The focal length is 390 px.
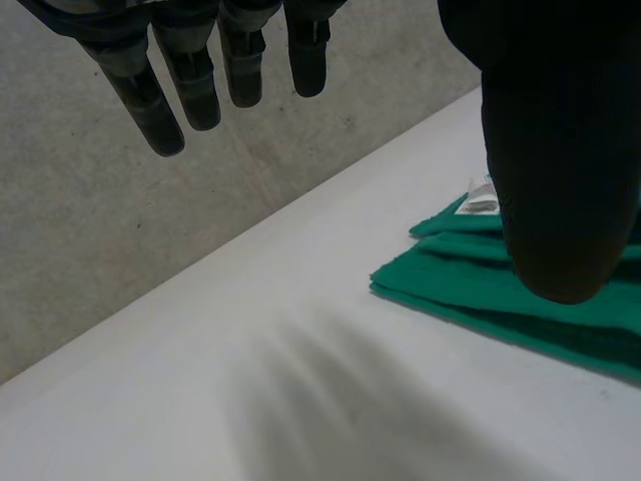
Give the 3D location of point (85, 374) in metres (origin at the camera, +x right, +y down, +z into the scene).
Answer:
(-0.275, 0.152, 0.454)

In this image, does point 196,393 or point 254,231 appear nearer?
point 196,393

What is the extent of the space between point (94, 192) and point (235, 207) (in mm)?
217

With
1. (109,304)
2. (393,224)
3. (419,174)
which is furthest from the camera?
(109,304)

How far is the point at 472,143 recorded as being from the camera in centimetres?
51.6

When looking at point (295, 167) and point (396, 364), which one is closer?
point (396, 364)

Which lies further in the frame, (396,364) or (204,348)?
(204,348)

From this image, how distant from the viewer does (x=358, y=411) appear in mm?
210

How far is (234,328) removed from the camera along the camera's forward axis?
1.221 feet

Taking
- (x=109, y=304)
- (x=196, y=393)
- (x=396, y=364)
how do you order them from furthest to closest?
(x=109, y=304) > (x=196, y=393) > (x=396, y=364)

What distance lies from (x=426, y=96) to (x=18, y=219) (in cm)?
75.5

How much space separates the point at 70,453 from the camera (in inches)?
12.44

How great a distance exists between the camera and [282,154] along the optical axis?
70.9 cm

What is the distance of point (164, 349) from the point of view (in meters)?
0.407

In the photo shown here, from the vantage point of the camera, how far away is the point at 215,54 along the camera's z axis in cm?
63.4

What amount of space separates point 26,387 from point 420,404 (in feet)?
1.815

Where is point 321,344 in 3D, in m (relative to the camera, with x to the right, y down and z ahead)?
(0.000, 0.072, 0.280)

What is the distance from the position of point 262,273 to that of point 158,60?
0.389 metres

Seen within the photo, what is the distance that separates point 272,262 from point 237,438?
0.871ft

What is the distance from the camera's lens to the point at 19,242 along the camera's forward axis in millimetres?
562

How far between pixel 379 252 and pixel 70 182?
0.485 meters

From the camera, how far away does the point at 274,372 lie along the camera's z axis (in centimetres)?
27.7

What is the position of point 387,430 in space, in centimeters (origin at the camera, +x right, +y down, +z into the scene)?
(3.2, 9.1, 19.1)
